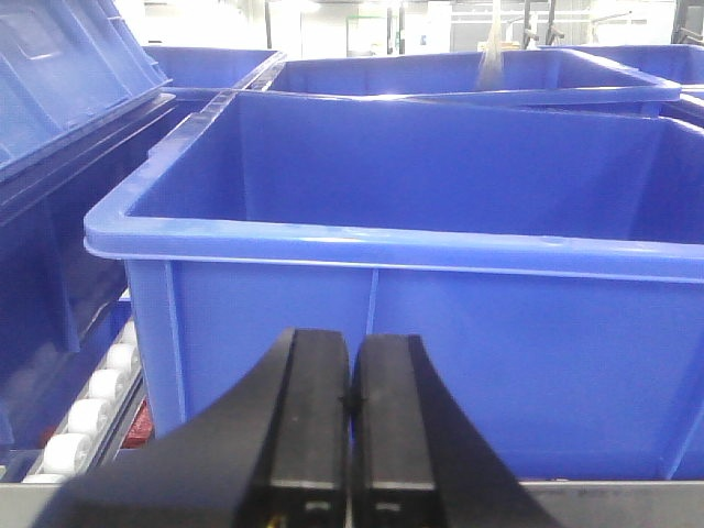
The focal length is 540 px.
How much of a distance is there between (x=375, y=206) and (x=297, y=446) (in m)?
0.531

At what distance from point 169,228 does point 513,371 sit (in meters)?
0.197

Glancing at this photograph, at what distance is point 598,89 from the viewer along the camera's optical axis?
591 millimetres

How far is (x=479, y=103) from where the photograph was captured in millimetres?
600

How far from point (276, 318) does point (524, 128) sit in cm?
40.2

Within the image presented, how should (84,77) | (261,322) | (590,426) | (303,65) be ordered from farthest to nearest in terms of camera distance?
(303,65)
(84,77)
(590,426)
(261,322)

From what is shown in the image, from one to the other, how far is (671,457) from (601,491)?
0.160ft

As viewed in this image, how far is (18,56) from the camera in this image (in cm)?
40.7

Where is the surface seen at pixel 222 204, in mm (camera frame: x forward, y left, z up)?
(491, 106, 33)

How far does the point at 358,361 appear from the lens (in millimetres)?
105

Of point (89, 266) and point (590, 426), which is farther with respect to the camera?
point (89, 266)

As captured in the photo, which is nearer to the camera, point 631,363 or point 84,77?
point 631,363

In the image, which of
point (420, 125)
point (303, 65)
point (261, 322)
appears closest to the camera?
point (261, 322)

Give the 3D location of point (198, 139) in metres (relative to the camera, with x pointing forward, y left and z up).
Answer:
(0.411, 0.106, 0.076)

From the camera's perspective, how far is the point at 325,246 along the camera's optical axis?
25.6 cm

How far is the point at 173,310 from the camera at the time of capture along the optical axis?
0.278 m

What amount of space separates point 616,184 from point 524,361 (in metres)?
0.380

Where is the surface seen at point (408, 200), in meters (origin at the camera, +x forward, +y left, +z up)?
(0.602, -0.076, 0.044)

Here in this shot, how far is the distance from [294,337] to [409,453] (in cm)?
4.1

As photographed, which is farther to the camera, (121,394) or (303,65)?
(303,65)

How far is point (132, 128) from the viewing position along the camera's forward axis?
22.29 inches

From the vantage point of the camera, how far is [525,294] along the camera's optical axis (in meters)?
0.276

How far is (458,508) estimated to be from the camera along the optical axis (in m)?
0.064
